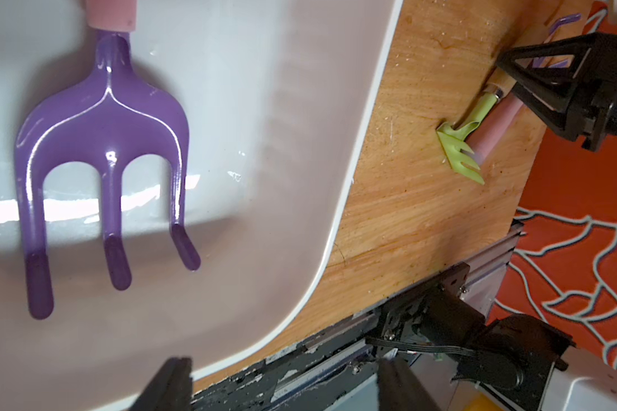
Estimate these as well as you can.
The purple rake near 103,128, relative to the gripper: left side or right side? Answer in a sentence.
With the gripper as reference, the purple rake near 103,128 sits to the left.

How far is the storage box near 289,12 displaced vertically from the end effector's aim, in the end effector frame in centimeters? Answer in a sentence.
In the eye-in-hand camera, the up/down gap between the gripper's aim and the storage box near 289,12 is 6.4 centimetres up.

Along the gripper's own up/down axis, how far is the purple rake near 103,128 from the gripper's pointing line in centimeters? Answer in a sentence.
From the hand camera's perspective, the purple rake near 103,128 is offset from the gripper centerline by 2.9 centimetres up.

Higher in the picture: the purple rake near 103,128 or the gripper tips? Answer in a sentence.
In the picture, the purple rake near 103,128 appears higher than the gripper tips.

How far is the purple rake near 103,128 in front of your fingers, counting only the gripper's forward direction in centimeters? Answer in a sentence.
Moving straight along its axis, the tool tip reaches the level of the purple rake near 103,128 after 8.4 centimetres.

